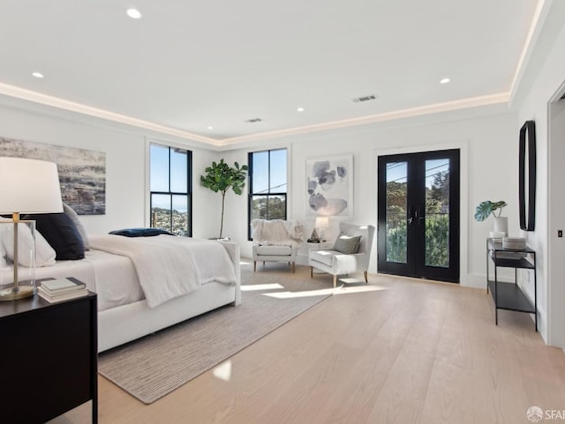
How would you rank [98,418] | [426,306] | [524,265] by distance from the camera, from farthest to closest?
[426,306] → [524,265] → [98,418]

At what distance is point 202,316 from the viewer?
331cm

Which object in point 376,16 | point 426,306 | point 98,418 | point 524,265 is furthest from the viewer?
point 426,306

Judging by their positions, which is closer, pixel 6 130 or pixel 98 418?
pixel 98 418

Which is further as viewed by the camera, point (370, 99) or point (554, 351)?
point (370, 99)

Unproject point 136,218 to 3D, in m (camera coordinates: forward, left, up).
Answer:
(5.52, 2.63, -0.12)

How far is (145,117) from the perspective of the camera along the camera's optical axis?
522cm

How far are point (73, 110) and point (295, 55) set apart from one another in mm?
3494

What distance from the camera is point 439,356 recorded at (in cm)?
248

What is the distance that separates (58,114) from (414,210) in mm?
5583

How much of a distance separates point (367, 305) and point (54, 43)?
13.9 ft

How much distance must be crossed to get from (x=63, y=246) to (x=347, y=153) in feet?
15.0

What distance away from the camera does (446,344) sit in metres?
2.70

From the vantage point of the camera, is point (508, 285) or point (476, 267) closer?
point (508, 285)

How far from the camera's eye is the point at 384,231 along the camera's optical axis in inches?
212

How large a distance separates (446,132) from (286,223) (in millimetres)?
3094

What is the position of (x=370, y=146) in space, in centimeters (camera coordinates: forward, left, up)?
(551, -155, 115)

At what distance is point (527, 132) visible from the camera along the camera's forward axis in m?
3.44

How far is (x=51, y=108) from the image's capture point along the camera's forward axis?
168 inches

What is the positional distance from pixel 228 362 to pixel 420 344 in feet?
5.35

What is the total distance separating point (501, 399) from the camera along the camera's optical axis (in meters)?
1.94

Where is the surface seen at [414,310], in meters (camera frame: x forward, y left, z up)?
(3.58, -1.51, -1.12)

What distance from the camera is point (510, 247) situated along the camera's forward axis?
326 cm
